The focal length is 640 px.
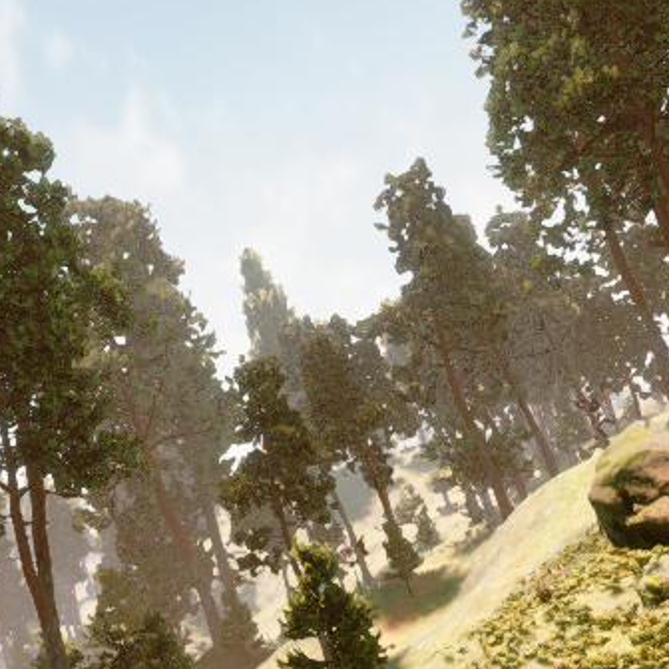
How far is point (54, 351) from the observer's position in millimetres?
31851

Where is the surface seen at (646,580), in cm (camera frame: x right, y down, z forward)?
(603, 491, 1277)

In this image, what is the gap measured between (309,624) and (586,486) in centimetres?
2770

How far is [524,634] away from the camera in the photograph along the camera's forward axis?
1353 centimetres

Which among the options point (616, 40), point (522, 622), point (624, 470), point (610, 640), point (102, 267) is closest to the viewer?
point (610, 640)

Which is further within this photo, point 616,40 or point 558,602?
point 616,40

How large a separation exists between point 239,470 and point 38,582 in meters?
20.3

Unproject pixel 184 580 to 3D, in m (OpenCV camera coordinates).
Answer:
(-17.81, 29.01, 70.09)

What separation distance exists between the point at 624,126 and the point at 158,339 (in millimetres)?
47059

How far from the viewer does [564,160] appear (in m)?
47.8

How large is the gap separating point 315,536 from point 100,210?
1911 inches

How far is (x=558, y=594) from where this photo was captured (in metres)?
14.4

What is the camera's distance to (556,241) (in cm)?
6066

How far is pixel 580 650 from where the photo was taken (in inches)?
472

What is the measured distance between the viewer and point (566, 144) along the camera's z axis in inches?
1774

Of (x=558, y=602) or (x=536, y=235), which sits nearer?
(x=558, y=602)

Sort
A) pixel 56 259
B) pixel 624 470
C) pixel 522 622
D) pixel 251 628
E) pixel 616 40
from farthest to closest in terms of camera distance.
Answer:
1. pixel 251 628
2. pixel 616 40
3. pixel 56 259
4. pixel 624 470
5. pixel 522 622

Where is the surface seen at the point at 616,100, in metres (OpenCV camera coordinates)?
(16.83, -13.87, 43.81)

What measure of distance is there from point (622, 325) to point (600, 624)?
72.8 metres

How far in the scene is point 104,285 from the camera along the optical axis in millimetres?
34621

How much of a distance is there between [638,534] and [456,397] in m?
47.1

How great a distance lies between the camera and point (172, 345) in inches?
2779

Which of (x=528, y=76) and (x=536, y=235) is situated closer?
(x=528, y=76)
